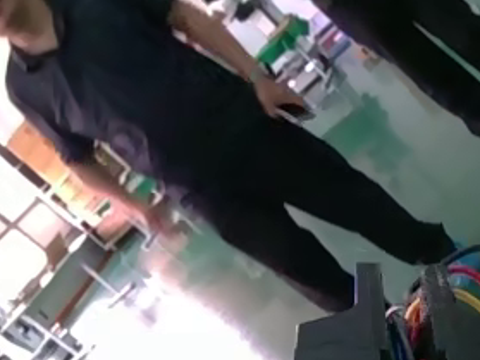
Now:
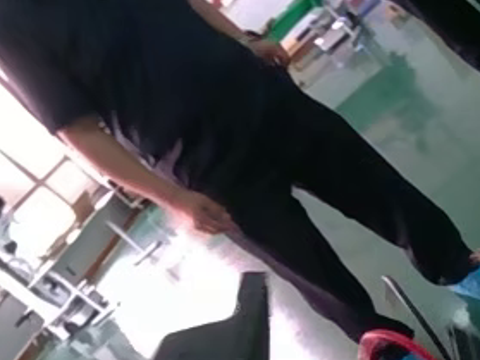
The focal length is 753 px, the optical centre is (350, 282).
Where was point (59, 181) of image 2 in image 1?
[31, 224]
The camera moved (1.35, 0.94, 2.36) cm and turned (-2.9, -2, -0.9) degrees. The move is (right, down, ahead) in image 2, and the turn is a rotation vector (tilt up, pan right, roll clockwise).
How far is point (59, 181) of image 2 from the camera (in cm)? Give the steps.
Match in image 1: (31, 224)
Lens distortion: small
Corrected for the turn = (31, 224) rotated by (2.9, 2, 0.9) degrees = (61, 182)
Parallax in x = 61 - 59 = 2 px, too small to triangulate
Estimated depth ≈ 908.6 cm
